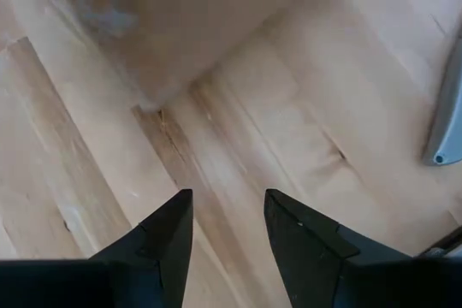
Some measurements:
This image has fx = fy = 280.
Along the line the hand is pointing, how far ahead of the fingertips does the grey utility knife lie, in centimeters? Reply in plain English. Approximately 11.6 centimetres.
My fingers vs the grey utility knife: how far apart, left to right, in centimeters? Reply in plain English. From here, 18.7 centimetres right.
